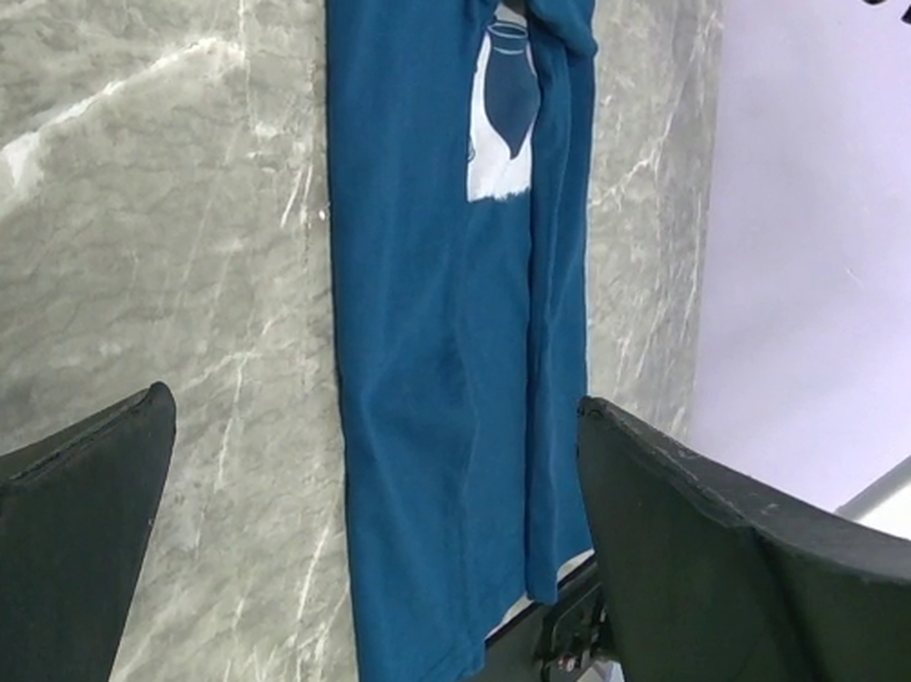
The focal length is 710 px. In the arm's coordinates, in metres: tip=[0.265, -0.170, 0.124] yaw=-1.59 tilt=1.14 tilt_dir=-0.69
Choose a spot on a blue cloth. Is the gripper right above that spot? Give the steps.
Blue cloth: pixel (458, 93)
Going straight down, the gripper lands at: (85, 360)
Gap right in the image ≈ 0.188 m
Gap up in the image ≈ 0.115 m
Image right, in the arm's axes = (cos(yaw), sin(yaw)) = (cos(-1.59), sin(-1.59)) = (-0.019, -1.000)
Image up, in the arm's axes = (-sin(yaw), cos(yaw)) = (1.000, -0.019)
Move = gap right · image right + gap up · image up = 0.188 · (-0.019, -1.000) + 0.115 · (1.000, -0.019) = (0.111, -0.190) m
New position = tip + move = (0.265, -0.170) + (0.111, -0.190) = (0.376, -0.360) m
Length of the move = √(0.111² + (-0.190)²) = 0.220 m
Lined up (within 0.02 m)? 0.220 ≥ 0.02, so no
